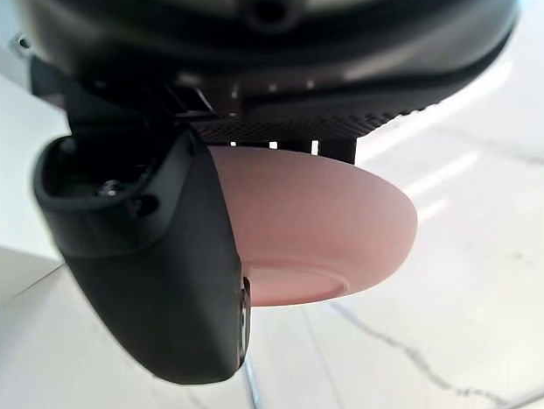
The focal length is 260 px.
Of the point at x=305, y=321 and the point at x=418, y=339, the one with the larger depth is the point at x=305, y=321.
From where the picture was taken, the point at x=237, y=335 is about 7.6 cm away.
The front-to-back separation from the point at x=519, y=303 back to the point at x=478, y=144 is 12.7 cm.
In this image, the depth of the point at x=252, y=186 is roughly 7.9 cm.
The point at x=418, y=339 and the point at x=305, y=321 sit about 20.1 cm from each other.
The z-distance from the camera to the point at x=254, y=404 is 50.2 cm.
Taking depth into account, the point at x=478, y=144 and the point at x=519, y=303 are 30.7 cm apart.
